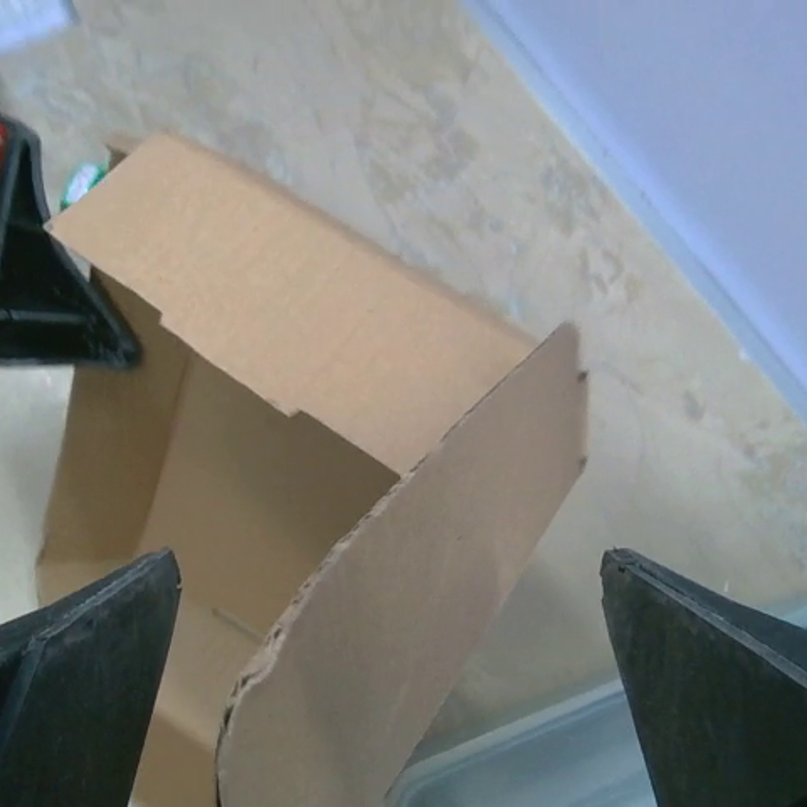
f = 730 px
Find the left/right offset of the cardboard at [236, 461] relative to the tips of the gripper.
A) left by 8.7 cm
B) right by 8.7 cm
A
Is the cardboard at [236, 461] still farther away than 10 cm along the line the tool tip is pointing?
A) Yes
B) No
A
